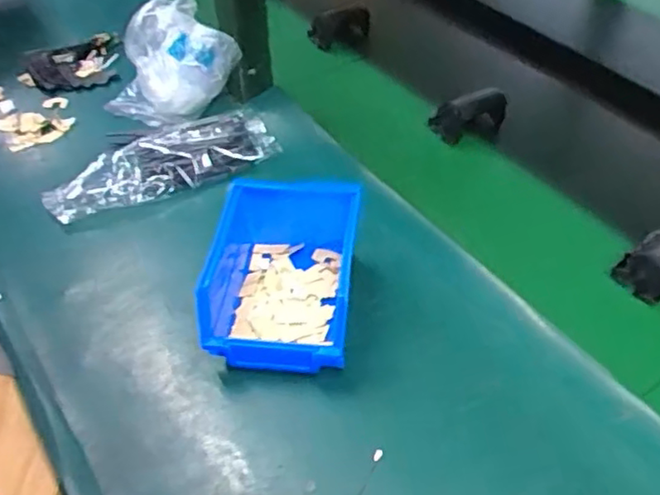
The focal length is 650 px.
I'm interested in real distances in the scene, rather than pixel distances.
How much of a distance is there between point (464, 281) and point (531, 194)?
0.133m

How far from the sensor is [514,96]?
30.71 inches

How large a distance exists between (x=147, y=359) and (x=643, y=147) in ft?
1.873

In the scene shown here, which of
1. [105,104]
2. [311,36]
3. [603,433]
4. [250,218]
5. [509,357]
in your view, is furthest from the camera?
[311,36]

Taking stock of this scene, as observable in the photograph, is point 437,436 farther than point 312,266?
No

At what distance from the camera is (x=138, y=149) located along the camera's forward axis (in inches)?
25.23

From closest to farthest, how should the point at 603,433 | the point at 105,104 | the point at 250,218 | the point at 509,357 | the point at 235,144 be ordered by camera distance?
the point at 603,433 → the point at 509,357 → the point at 250,218 → the point at 235,144 → the point at 105,104

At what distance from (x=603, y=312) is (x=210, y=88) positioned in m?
0.450

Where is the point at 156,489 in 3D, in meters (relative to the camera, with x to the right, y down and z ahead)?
(-0.118, 0.164, 0.438)

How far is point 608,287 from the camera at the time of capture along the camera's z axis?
543 mm

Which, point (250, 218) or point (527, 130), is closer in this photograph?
point (250, 218)

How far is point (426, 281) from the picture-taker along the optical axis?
0.549 meters

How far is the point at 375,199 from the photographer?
23.57 inches

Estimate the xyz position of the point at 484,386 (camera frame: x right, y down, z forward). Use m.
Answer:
(0.115, 0.104, 0.482)

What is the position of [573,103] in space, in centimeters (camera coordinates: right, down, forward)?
(28.2, -16.7, 74.7)

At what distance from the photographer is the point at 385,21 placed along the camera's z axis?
87.0 cm

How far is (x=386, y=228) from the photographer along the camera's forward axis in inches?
22.85

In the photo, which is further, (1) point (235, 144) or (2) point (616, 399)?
(1) point (235, 144)

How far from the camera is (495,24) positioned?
2.761 feet

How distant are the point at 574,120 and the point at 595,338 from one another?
325 mm

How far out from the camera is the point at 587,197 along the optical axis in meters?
0.754

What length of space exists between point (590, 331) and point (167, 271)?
0.364m

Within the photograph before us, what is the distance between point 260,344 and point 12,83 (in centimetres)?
51.8
